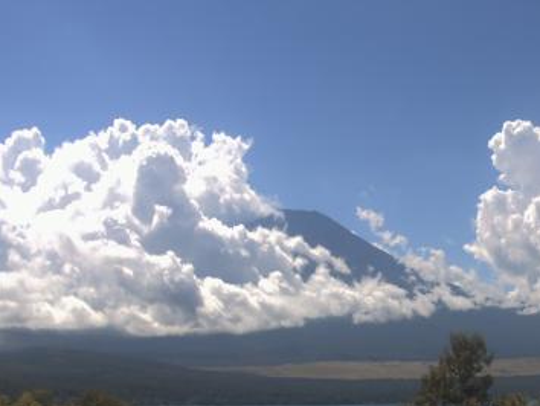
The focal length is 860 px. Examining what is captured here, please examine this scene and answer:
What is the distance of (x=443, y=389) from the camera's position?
35657mm

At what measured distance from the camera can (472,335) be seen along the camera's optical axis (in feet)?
124

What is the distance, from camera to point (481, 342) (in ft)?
121

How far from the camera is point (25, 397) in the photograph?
3504 cm

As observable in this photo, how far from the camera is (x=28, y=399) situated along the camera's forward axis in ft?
111

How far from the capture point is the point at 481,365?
36.4 meters

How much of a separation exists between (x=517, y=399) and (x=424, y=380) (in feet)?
26.0

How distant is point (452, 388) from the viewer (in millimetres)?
35683

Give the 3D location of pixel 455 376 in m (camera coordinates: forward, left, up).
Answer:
(35.93, -7.84, -7.32)

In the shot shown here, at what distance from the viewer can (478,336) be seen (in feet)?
123

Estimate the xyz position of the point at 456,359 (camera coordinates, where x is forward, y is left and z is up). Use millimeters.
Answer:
(35769, -7854, -6577)

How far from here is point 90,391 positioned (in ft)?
258

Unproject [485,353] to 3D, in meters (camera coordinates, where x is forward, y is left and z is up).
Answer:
(36.90, -9.36, -6.52)
